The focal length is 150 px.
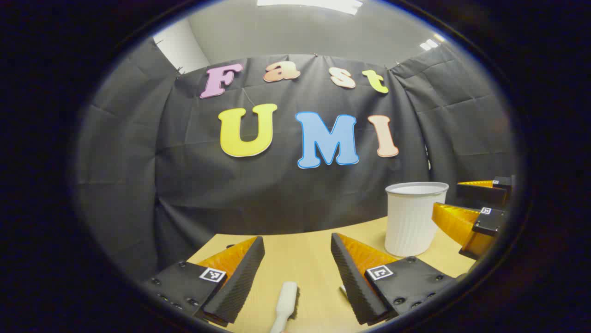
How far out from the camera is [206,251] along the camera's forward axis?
38.4 cm

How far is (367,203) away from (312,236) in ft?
0.998

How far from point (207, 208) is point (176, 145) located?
0.390 meters

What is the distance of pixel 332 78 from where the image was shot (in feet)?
2.057

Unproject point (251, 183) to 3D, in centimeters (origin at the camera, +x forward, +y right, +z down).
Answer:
(58.1, -17.8, 7.0)

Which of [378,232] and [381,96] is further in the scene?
[381,96]

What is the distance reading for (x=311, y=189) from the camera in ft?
1.954

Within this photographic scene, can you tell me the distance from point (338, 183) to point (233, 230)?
52.4 cm

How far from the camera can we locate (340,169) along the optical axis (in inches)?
23.74

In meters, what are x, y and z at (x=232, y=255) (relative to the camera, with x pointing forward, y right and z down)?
(0.091, -0.051, 0.079)

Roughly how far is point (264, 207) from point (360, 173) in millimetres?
448

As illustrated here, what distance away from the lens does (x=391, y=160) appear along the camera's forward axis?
0.624 m

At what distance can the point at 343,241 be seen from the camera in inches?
4.55

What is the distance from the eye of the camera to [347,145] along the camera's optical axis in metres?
0.608

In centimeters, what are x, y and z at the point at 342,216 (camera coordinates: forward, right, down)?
(60.1, 20.8, 24.1)

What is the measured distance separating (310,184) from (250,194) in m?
0.249

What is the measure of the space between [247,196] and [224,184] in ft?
0.386

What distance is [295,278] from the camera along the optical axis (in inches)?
10.86

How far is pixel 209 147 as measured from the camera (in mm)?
571
